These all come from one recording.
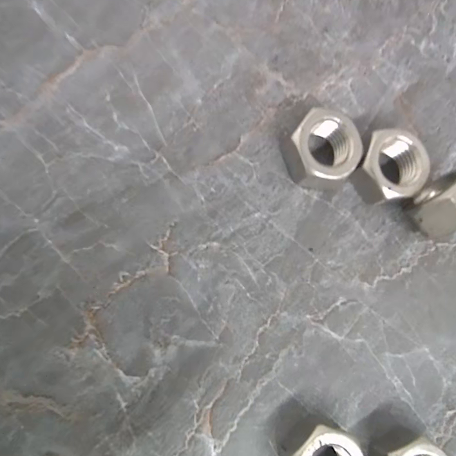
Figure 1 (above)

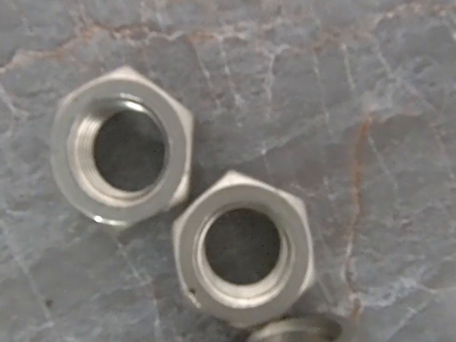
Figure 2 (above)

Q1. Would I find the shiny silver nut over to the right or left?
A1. left

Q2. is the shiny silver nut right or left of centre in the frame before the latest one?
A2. right

